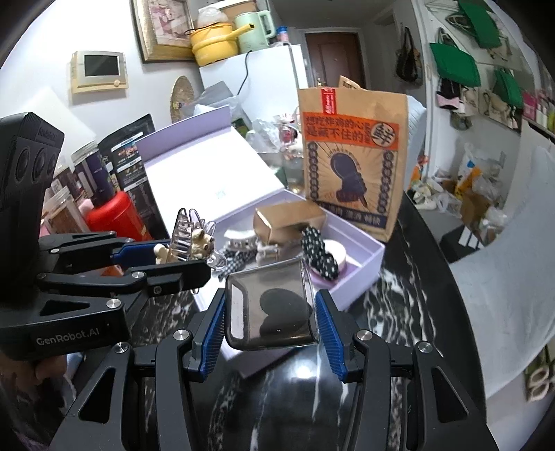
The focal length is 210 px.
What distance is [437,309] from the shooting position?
209mm

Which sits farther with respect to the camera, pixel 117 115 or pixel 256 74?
pixel 256 74

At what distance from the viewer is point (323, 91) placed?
0.231 metres

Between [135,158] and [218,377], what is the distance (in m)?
0.451

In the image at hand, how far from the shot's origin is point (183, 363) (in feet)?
0.209

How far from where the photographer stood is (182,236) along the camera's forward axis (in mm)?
135

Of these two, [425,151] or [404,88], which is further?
[404,88]

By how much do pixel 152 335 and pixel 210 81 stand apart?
1.088 m

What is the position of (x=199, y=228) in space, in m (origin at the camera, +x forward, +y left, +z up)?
(0.133, 0.048, 0.005)

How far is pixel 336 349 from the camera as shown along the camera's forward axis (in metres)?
0.072

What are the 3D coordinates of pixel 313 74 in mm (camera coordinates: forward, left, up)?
(2800, -682, 2754)

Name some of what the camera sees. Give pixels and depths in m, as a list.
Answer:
- smoky translucent case (270,305): 0.096 m
- box (360,281): 0.238 m

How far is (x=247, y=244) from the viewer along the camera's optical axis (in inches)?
12.51

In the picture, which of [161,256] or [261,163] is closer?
[161,256]

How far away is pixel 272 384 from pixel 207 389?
0.255 feet

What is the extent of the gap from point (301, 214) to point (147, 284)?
0.241m

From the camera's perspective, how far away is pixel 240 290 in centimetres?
10.7

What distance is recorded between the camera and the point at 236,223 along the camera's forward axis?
0.369 metres
